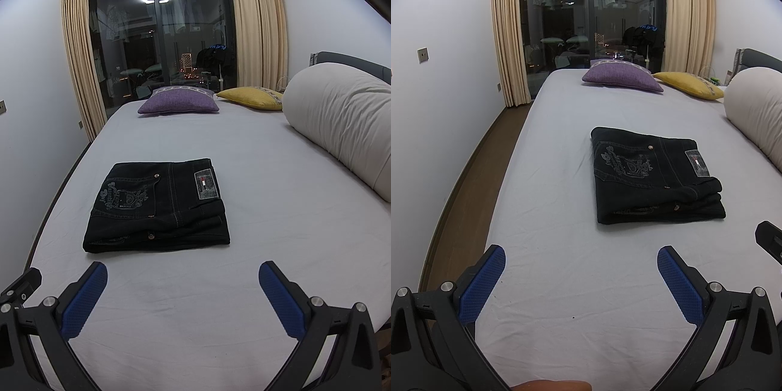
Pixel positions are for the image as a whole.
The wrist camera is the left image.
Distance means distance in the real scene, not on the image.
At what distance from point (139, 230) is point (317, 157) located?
66.5 cm

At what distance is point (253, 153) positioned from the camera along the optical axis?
591mm

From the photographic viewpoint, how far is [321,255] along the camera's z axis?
0.937 ft

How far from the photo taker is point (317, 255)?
0.29 meters

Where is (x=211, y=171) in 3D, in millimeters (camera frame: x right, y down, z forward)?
(37, -58, 447)

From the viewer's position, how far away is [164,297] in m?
0.25

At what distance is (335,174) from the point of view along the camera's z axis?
50.3 cm

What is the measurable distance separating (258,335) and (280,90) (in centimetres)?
333.3

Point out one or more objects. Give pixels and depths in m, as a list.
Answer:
- bed (287,240): 0.322 m

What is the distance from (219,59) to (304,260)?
2748mm

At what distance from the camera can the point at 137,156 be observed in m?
0.57

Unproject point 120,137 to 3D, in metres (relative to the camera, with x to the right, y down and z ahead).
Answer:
(-0.321, -0.259, 0.740)

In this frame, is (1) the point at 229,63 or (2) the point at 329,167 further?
(1) the point at 229,63

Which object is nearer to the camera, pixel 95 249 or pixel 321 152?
pixel 95 249

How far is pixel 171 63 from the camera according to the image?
2.56 metres

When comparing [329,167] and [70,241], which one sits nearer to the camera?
[70,241]

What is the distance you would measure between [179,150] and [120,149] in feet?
0.72

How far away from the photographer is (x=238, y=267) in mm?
286
